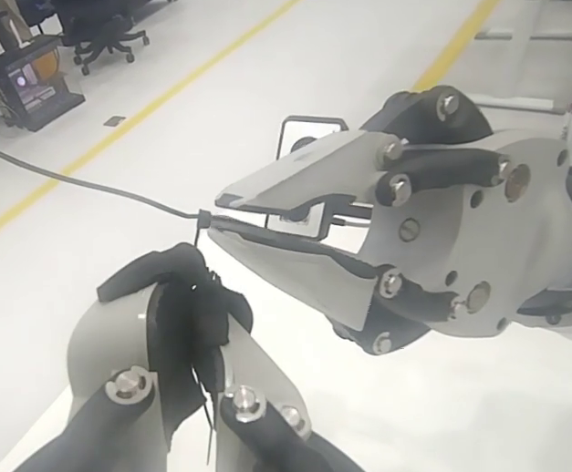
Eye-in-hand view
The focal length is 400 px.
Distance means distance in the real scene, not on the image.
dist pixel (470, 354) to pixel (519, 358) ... 4.4 cm
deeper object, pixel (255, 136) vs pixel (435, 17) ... pixel (435, 17)
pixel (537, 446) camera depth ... 40.8 cm
